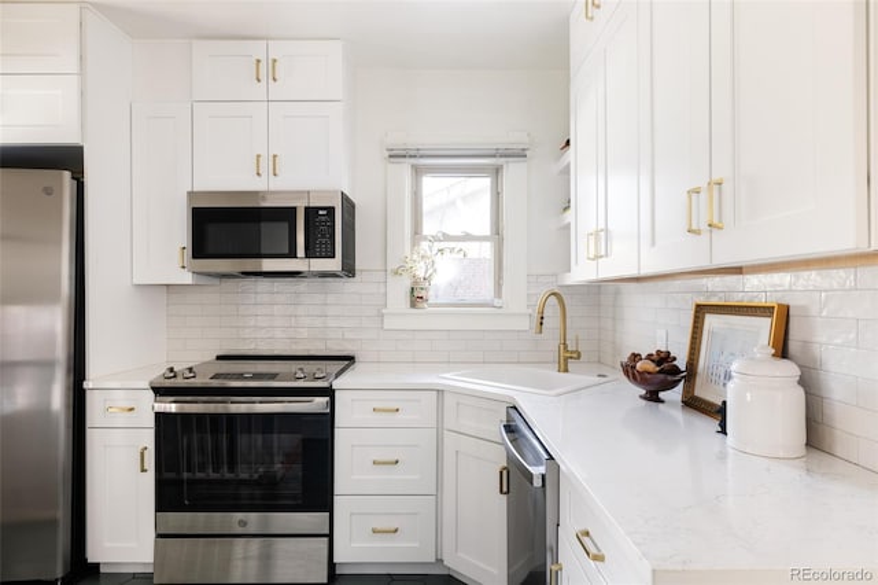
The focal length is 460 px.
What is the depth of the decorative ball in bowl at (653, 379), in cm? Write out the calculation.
Endpoints: (625, 359), (663, 401)
Actual span ≈ 19.0 cm
Span in the image = √((663 − 625)² + (401 − 359)²) = 57 px
Depth = focal length × actual span ÷ span in the image = 460 × 19.0 ÷ 57 = 153.3 cm
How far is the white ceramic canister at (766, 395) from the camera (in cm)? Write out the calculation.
Endpoints: (766, 345), (766, 457)
Actual span ≈ 25.5 cm
Span in the image = 457 − 345 = 112 px
Depth = focal length × actual span ÷ span in the image = 460 × 25.5 ÷ 112 = 104.7 cm
